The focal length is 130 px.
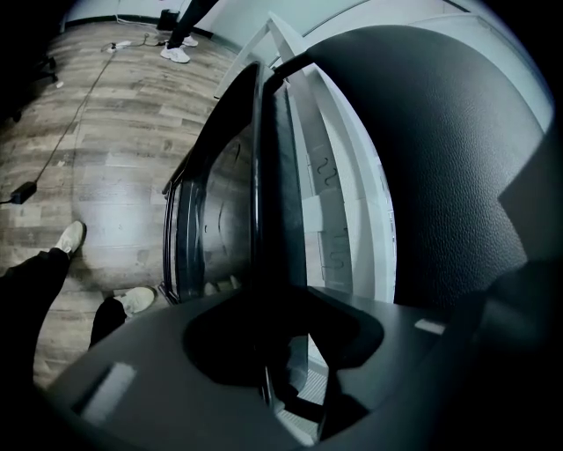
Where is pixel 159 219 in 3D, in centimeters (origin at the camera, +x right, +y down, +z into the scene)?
(-58.3, -2.0, 51.6)

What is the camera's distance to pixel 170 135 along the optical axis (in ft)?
1.82

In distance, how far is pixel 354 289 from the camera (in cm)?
12.0

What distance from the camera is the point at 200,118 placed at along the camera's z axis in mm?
683

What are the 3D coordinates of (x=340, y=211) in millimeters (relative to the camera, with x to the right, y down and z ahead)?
(69, -14, 140)

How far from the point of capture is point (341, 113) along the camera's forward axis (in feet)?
0.39

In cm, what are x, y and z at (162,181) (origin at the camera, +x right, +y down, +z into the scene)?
(-60.4, -22.2, 53.5)

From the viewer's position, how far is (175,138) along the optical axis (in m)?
0.58

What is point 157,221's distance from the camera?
0.51 meters

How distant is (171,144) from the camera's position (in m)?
0.56

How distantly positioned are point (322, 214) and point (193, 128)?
0.99 metres

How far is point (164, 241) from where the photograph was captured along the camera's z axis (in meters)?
0.51

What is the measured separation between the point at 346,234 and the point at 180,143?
3.085 ft

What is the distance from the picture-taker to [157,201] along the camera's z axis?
513 millimetres

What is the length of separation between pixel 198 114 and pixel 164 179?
0.54 meters
